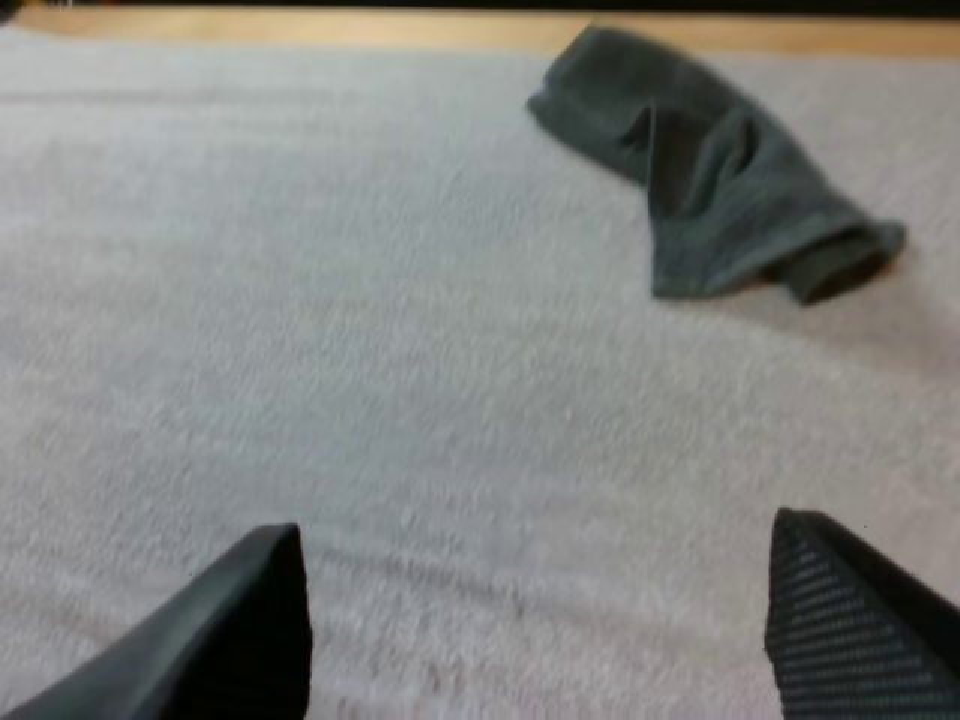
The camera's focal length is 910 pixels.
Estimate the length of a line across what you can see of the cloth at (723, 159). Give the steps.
True size ≈ 10.9 cm
Opposite edges: (654, 243), (764, 112)
Size in pixels = √((764 - 654)² + (243 - 112)²) = 171 px
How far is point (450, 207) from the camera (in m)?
0.613
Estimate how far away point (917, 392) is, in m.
0.469
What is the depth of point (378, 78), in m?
0.709
